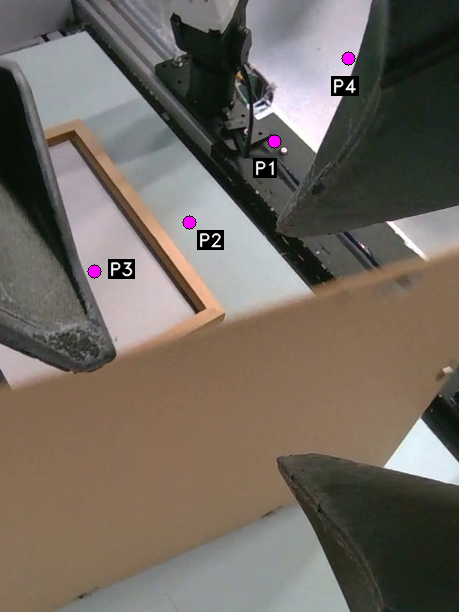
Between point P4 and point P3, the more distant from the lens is point P4.
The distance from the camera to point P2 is 0.55 meters.
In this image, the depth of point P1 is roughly 0.63 meters.
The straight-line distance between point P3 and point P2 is 0.13 meters.
